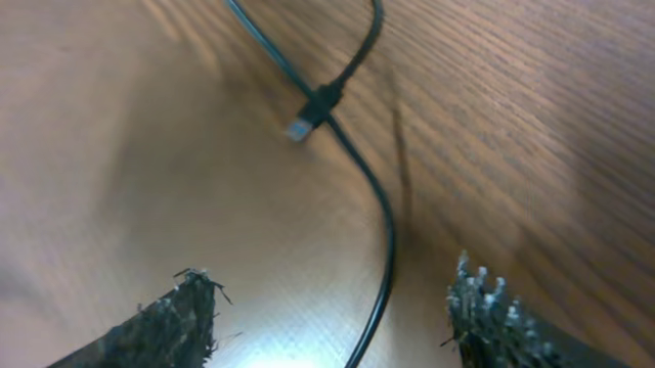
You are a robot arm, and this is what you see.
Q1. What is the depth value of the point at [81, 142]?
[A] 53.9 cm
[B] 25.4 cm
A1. [B]

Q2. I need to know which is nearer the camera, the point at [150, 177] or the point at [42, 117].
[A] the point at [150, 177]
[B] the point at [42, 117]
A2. [A]

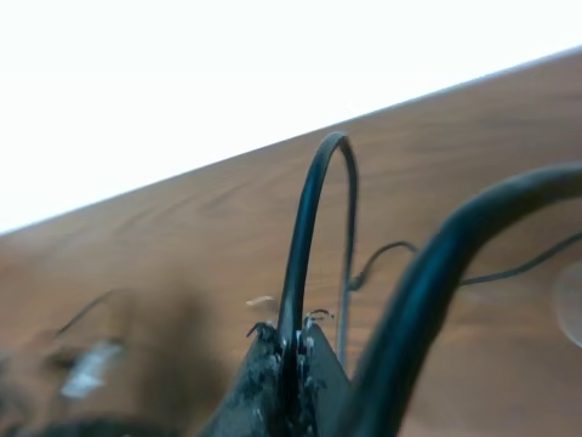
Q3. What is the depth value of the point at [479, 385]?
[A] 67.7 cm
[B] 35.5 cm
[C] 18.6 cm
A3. [B]

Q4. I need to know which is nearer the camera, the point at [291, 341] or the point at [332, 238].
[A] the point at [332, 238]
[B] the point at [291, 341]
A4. [B]

